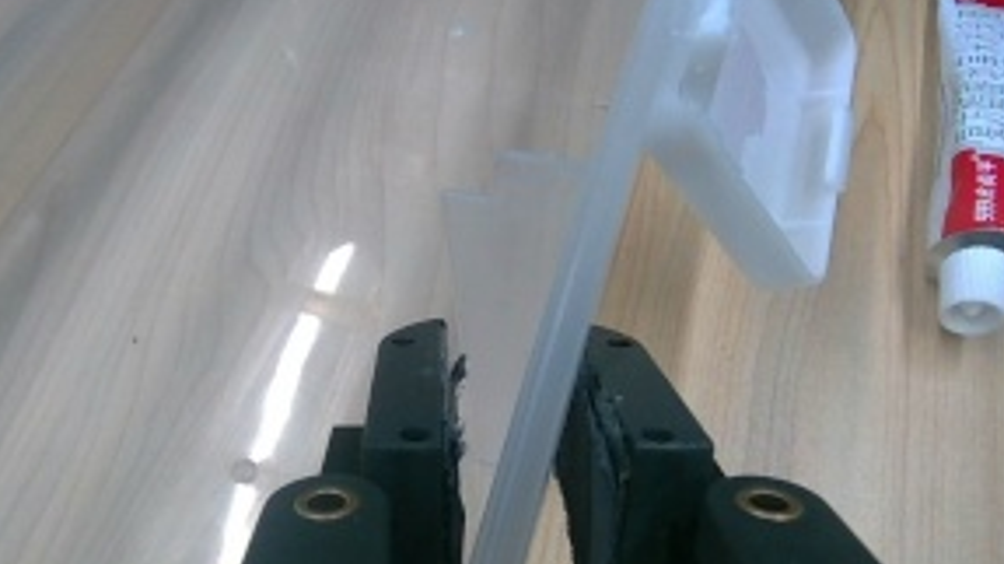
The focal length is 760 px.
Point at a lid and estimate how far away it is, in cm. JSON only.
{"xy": [977, 267], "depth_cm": 17.6}
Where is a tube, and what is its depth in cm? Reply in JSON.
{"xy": [998, 22], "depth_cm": 21.8}
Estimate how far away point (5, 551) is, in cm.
17.9
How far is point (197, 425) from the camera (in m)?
0.19
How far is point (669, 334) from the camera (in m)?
0.19
